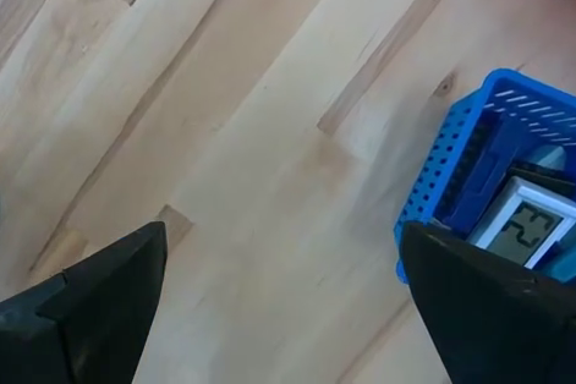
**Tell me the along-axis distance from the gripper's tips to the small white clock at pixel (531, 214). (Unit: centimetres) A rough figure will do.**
around 9cm

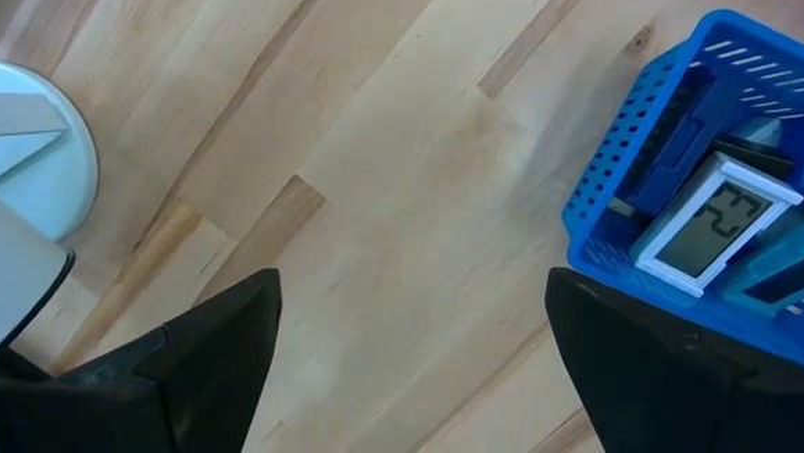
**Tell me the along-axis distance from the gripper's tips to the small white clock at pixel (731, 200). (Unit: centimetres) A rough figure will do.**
around 9cm

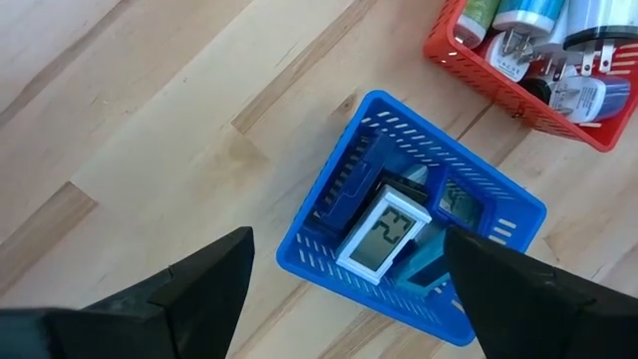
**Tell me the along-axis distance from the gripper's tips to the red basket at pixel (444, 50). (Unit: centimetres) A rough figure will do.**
around 13cm

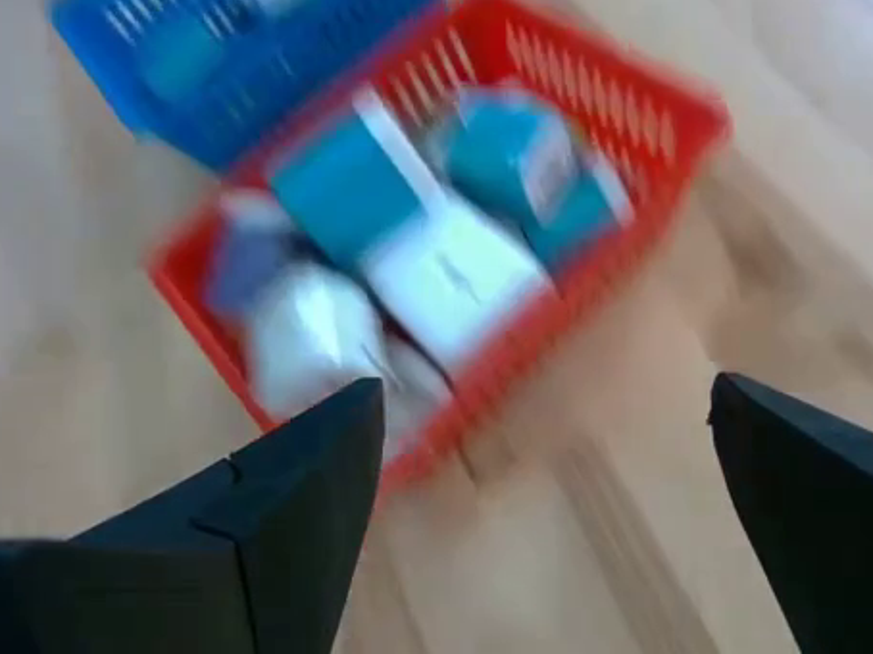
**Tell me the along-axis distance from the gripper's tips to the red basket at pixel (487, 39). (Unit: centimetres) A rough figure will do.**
around 16cm

